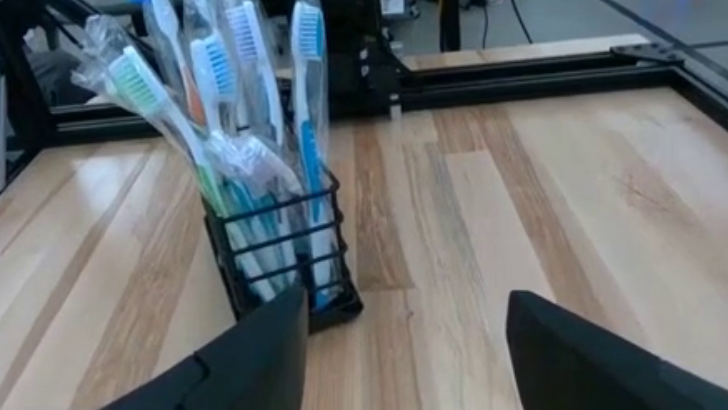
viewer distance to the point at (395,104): 59.8 cm.
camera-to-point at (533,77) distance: 63.1 cm.
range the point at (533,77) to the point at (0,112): 58.5 cm.
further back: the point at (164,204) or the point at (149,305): The point at (164,204).
